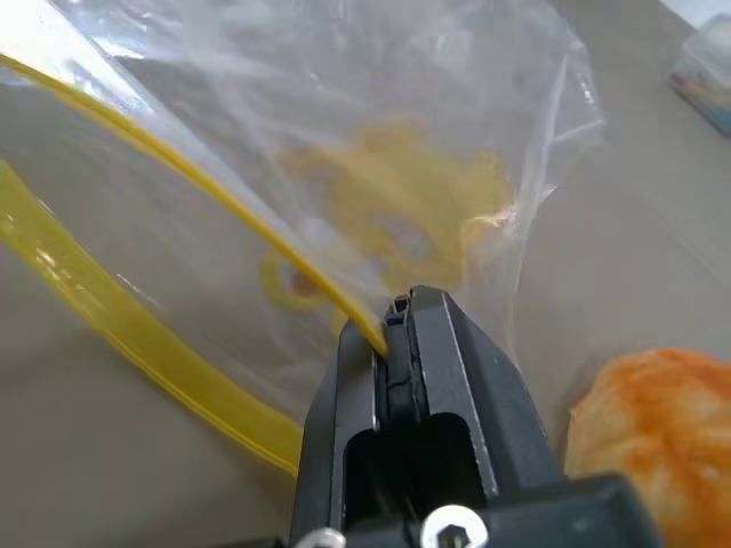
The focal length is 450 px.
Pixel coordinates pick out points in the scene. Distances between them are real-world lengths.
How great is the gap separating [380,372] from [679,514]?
10.2 centimetres

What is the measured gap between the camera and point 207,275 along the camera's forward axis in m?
0.133

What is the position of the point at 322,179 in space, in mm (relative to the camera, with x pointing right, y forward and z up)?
(-13, 158, 33)

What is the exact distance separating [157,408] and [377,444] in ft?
0.271

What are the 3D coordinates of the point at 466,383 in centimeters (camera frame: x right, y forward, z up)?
(1.5, 6.3, -1.5)

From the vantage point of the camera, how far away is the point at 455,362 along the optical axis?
6.6 cm

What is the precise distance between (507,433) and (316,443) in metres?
0.026

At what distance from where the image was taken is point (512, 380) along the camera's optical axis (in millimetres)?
65

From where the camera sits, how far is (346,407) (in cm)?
6.6

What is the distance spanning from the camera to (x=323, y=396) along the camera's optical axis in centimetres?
7.1

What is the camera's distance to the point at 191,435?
12.0cm

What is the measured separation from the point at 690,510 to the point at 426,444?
0.099 meters

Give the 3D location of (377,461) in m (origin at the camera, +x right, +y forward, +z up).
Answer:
(0.002, 0.063, -0.026)

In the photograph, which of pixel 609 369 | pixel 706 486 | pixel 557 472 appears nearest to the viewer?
pixel 557 472

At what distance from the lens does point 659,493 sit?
4.70 inches

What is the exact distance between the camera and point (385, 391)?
0.069 meters

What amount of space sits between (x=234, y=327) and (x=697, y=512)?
0.131 metres

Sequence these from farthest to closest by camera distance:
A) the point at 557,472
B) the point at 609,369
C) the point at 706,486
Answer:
the point at 609,369 > the point at 706,486 > the point at 557,472

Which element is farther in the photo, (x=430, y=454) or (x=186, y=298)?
(x=186, y=298)

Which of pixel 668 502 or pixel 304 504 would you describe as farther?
pixel 668 502

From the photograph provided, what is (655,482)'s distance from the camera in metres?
0.121

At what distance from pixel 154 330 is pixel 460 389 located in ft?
0.283

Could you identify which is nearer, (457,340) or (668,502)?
(457,340)
